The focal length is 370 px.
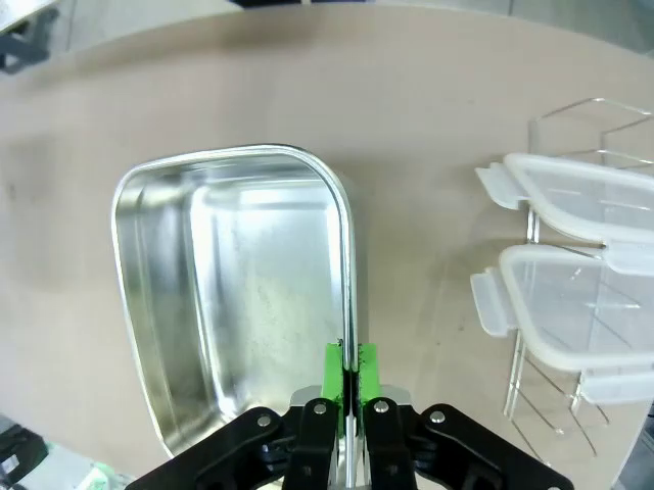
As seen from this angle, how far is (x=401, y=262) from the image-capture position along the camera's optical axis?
1.079 ft

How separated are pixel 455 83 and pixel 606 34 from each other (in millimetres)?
1343

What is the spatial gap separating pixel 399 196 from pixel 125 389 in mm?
398

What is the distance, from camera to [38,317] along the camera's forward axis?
1.344ft

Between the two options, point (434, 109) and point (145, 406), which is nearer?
point (434, 109)

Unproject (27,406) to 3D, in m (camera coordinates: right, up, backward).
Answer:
(-0.519, -0.263, -0.453)

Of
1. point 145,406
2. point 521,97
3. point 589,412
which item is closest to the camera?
point 521,97

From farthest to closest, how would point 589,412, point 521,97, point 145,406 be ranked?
point 145,406 → point 589,412 → point 521,97

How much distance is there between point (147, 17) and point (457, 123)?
4.881ft

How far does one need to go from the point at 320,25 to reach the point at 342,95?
7.6 centimetres

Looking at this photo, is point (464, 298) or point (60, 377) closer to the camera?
point (464, 298)

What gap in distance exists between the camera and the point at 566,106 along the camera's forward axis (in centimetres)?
28.1

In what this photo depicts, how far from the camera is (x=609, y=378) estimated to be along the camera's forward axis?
159mm

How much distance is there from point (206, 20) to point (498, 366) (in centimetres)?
45.8

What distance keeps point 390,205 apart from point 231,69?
0.201m

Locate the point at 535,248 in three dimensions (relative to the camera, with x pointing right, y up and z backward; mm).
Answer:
(194, 6, -307)

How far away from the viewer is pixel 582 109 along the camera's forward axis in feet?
0.911

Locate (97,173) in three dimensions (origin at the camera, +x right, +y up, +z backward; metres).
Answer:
(-0.260, 0.093, -0.359)

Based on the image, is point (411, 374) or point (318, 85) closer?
point (318, 85)

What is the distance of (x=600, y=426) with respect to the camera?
0.323 m

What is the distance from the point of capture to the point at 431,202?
31.6 cm

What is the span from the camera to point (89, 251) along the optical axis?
14.83 inches

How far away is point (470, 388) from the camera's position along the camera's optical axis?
13.35 inches
